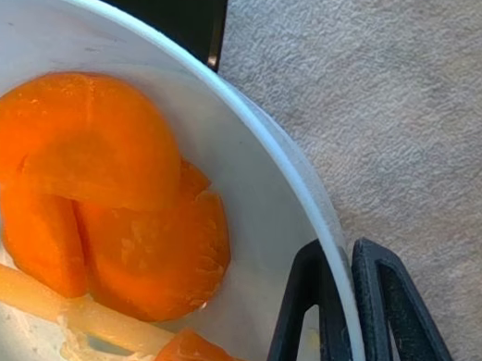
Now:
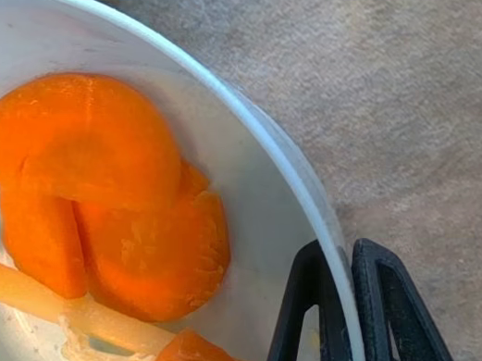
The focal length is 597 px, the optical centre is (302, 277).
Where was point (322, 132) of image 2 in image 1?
[380, 204]
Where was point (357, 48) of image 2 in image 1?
[414, 124]
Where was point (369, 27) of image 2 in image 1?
[425, 104]
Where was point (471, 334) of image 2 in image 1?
out of view
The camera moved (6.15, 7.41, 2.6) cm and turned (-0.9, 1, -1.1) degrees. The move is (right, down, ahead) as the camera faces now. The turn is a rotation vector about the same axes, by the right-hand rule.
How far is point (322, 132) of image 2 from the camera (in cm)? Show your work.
In image 1: (380, 204)
Lens distortion: small
With the camera's turn undone = (380, 204) rotated by (0.9, -1, 1.1) degrees = (371, 196)
Parallax in y = 196 - 132 = 64 px
Pixels from centre = 196 - 277 = -81 px
Depth = (focal length * move down - pixels from centre * move ahead) / parallax = (597 * 7.41 - (-81) * 2.6) / 64 = (4423.77 - (-210.6)) / 64 = 4634.37 / 64 = 72.4 cm
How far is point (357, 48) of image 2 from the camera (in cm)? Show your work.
In image 1: (414, 124)
Lens distortion: small
With the camera's turn undone = (414, 124) rotated by (0.9, -1, 1.1) degrees = (407, 117)
Parallax in y = 117 - 48 = 69 px
Pixels from centre = 117 - 277 = -160 px
Depth = (focal length * move down - pixels from centre * move ahead) / parallax = (597 * 7.41 - (-160) * 2.6) / 69 = (4423.77 - (-416)) / 69 = 4839.77 / 69 = 70.1 cm
